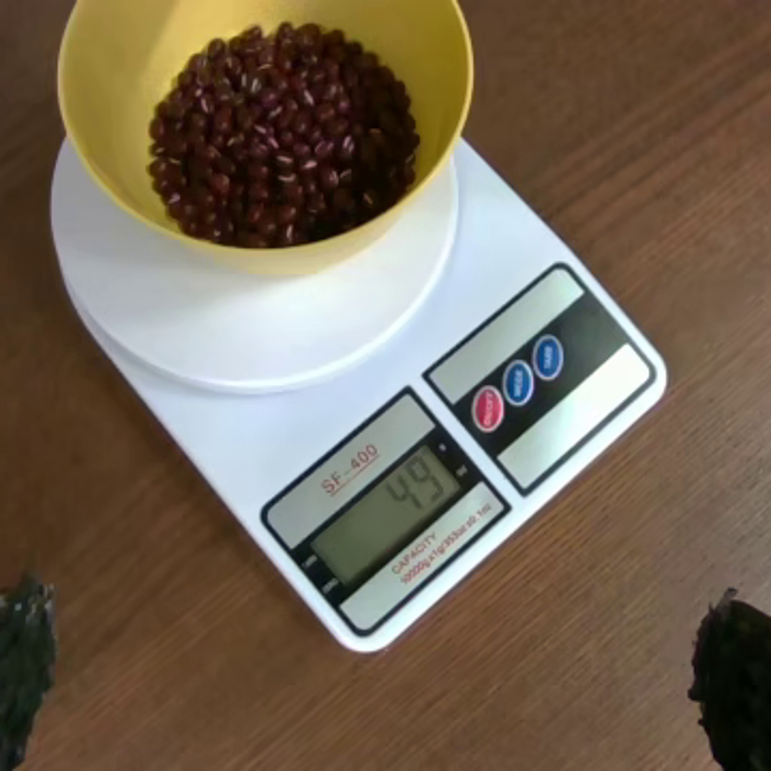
How far am I from the display at [373, 527], measured at the fingertips? Answer in a sentence.
Answer: From the fingertips, the distance to the display at [373, 527] comes to 5.6 in.
How far must you still advance to be level with the yellow bowl at [131, 41]? Answer in a sentence.
Answer: In the pointing direction, the distance still to close between the jaws and the yellow bowl at [131, 41] is 6.9 in.
Relative to the gripper, is the yellow bowl at [131, 41] on the left?
Answer: Yes.
If the hand keeps moving straight where it points, how far until the fingertips are level with the white scale at [388, 395]? Answer in a sentence.
Answer: The white scale at [388, 395] lies ahead of the gripper tips, along the gripper axis, by 5.7 in.
How far is the yellow bowl at [131, 41] from the tool's pointing line, up or down, in the wrist camera image? Answer in a sentence.
Answer: In the tool frame, the up-or-down offset from the tool line to the yellow bowl at [131, 41] is 2.9 in up.
